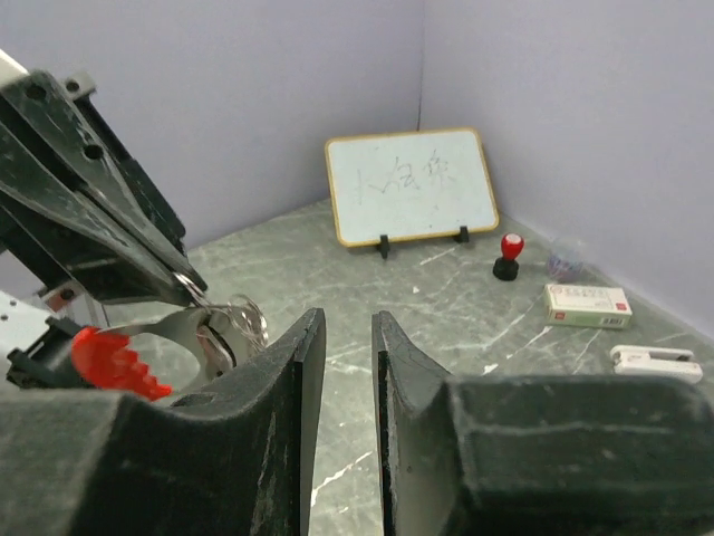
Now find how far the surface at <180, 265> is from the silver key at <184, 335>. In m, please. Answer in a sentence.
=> A string stretched from the silver key at <184, 335> to the surface at <180, 265> would measure 0.033 m.
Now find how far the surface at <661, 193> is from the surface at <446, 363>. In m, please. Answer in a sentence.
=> A string stretched from the surface at <446, 363> to the surface at <661, 193> would measure 0.395 m.
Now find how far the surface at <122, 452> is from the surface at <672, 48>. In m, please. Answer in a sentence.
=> A string stretched from the surface at <672, 48> to the surface at <122, 452> would measure 0.714 m.
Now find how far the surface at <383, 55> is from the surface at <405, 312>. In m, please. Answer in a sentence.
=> A string stretched from the surface at <405, 312> to the surface at <383, 55> would measure 0.514 m.
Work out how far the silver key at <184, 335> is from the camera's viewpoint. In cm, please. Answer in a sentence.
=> Measured from the camera, the silver key at <184, 335> is 19.1 cm away.
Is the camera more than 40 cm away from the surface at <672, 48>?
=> Yes.
